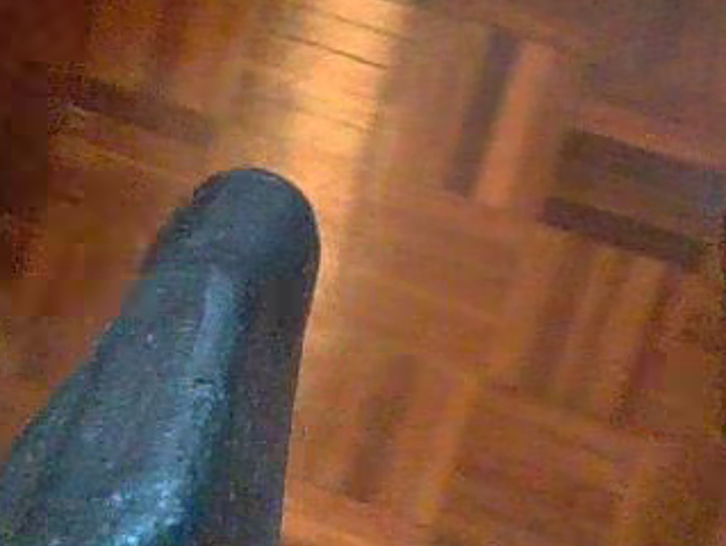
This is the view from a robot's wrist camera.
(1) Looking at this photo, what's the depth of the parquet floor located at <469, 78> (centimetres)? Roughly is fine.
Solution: 66 centimetres
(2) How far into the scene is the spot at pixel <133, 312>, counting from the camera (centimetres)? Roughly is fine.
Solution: 7 centimetres
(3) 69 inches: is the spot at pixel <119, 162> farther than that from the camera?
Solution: no
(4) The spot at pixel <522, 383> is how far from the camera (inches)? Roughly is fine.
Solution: 27 inches
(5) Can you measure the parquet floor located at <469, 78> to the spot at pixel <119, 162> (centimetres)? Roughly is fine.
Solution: 28 centimetres
